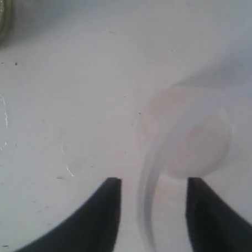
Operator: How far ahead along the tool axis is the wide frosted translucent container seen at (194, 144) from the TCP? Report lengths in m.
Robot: 0.121 m
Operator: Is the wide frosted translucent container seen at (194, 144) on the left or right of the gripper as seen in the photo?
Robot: right
